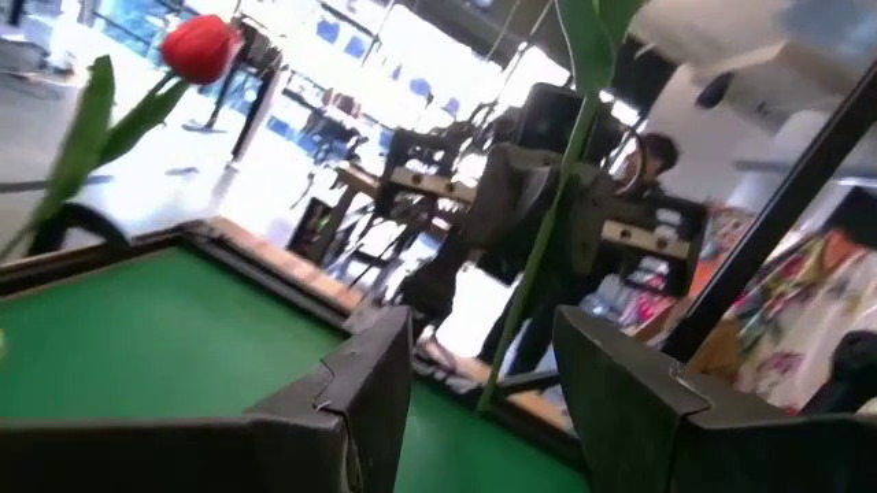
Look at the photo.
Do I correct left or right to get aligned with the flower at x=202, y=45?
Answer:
Easy: left.
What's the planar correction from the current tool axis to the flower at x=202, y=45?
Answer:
Go 0.149 m to the left and 0.080 m up.
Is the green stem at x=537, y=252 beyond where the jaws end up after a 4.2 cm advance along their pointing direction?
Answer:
yes
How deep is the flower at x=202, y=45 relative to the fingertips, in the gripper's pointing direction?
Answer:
Close to 0.180 m.
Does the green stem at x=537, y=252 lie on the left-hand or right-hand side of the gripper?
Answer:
Right, no doubt.
